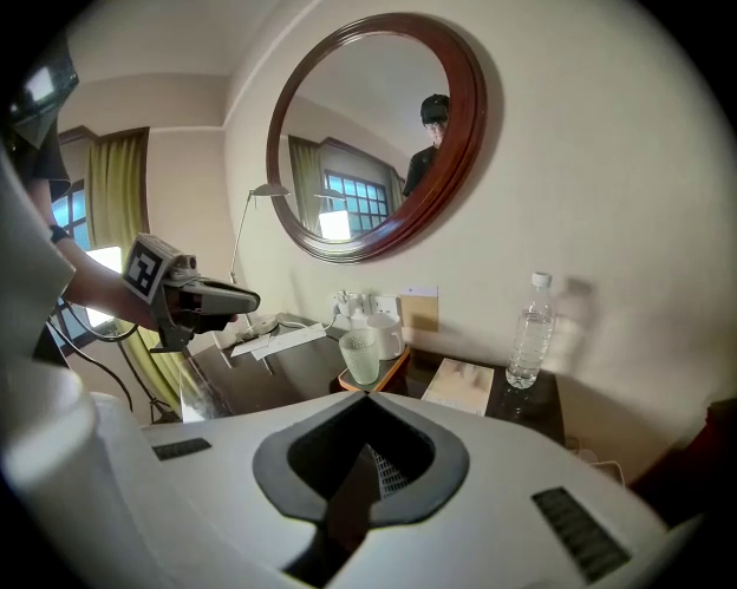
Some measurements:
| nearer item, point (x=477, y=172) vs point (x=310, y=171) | point (x=477, y=172) |
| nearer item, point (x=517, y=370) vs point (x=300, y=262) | point (x=517, y=370) |
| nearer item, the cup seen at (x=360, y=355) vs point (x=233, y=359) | the cup seen at (x=360, y=355) |
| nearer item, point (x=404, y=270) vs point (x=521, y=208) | point (x=521, y=208) |
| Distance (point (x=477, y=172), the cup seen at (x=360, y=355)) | 41.5 cm |
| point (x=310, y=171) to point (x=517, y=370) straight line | 77.7 cm |
